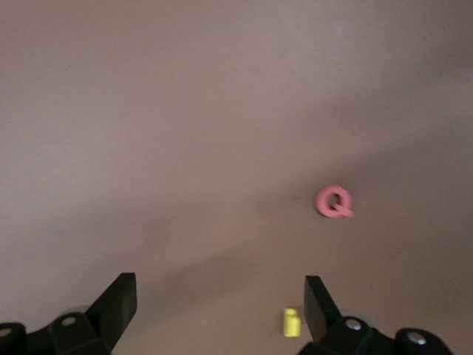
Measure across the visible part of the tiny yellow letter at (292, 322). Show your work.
Real size ≈ 2.9 cm
Edges: (292, 308), (292, 337)
Size in pixels = 337 - 308 = 29 px
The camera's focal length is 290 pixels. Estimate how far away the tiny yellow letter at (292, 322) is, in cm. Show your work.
Depth = focal length × real size / size in pixels = 290 × 2.9 / 29 = 29.0 cm
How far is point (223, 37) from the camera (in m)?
0.26
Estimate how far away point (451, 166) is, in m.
0.29
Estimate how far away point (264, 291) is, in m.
0.31
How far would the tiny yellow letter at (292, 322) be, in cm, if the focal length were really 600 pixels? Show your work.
Depth = focal length × real size / size in pixels = 600 × 2.9 / 29 = 60.0 cm
